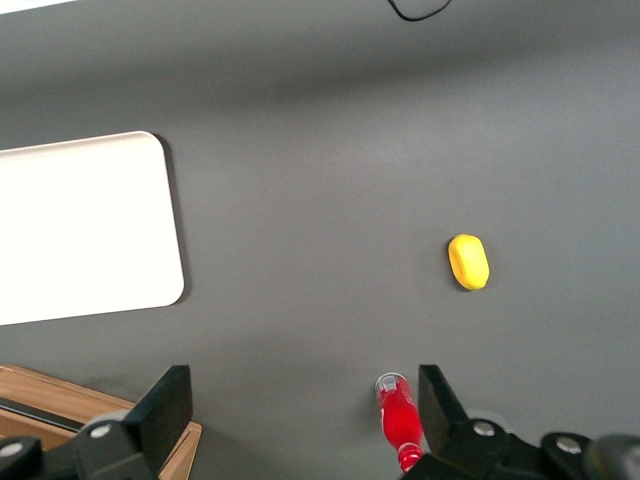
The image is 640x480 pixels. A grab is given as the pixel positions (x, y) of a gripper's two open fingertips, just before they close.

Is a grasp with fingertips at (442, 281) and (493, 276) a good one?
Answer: Yes

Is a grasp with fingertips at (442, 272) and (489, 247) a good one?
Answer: Yes

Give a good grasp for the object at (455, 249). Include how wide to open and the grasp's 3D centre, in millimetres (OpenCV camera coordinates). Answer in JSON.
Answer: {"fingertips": [[444, 267], [488, 256]], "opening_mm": 68, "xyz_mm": [211, 32, 572]}

